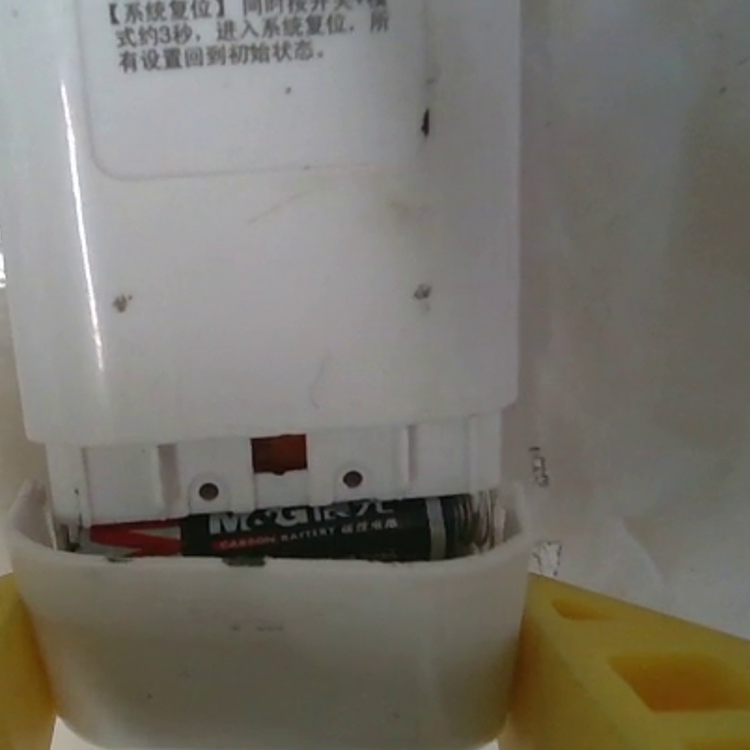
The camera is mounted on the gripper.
Query: Where do I need to move, side to side and up and down, to be pointing at the battery at (422, 530)? Use a full sentence.
Result: To aim the arm at the battery at (422, 530), jog it 1.6 centimetres right and 1.8 centimetres up.
